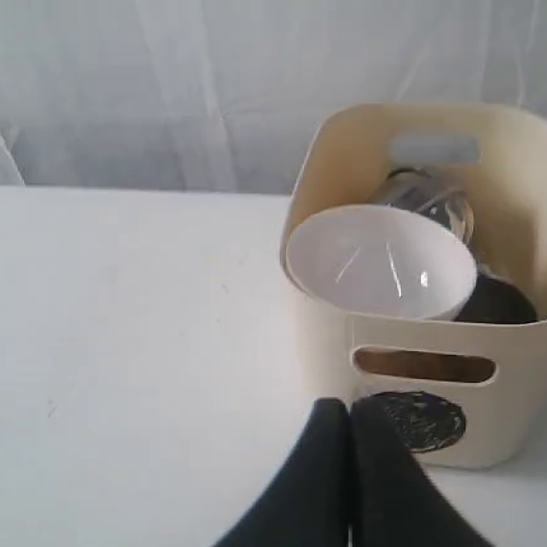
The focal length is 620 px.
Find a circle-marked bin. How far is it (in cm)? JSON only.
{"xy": [529, 235], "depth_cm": 50.0}
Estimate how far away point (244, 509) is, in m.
0.406
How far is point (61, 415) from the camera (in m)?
0.469
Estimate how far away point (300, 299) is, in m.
0.340
